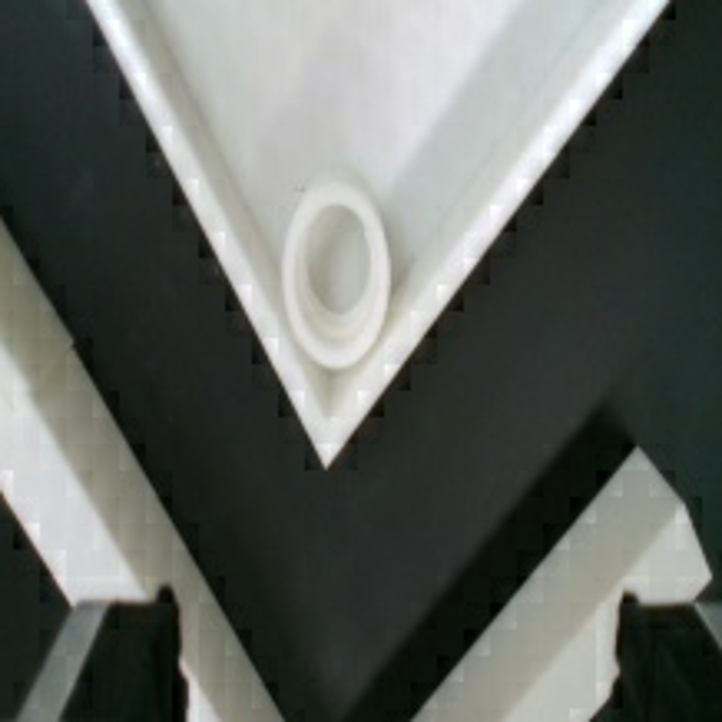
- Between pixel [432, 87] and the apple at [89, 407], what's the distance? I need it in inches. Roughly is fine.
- No apple in view.
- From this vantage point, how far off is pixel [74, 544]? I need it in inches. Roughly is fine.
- About 7 inches.
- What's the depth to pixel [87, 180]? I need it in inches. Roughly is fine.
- About 7 inches.
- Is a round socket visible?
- Yes.
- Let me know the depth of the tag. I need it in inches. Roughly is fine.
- Not visible.
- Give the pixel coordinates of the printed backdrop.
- Printed backdrop not found.
